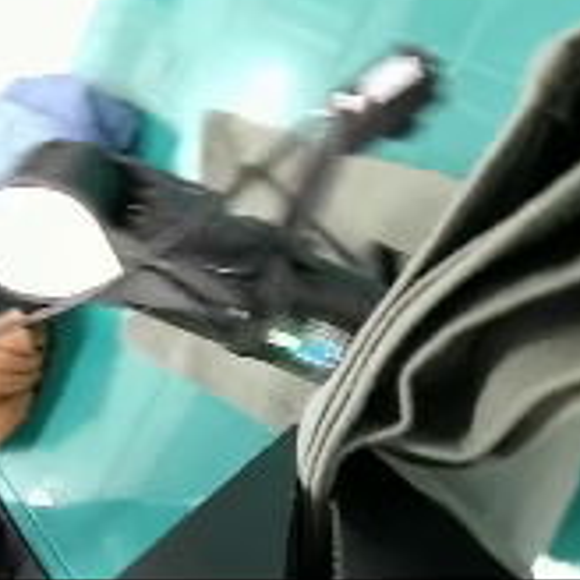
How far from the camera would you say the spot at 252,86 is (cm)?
60.5
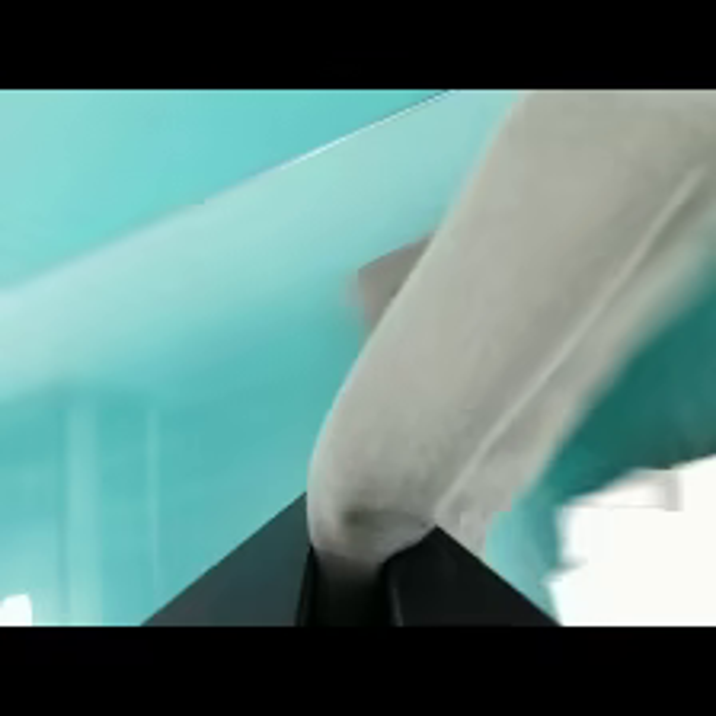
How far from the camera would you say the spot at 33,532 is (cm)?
53.5
